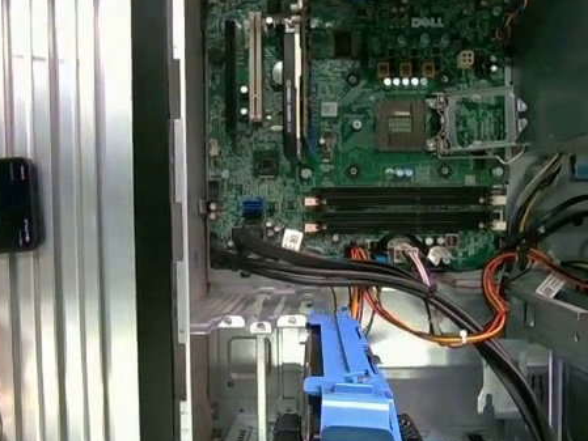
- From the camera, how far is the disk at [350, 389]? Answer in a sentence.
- It's 13.6 cm away.
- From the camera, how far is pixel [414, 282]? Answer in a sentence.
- It's 36.2 cm away.
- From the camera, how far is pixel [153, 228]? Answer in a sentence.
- It's 27.5 cm away.
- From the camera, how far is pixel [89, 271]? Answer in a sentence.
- It's 45.5 cm away.
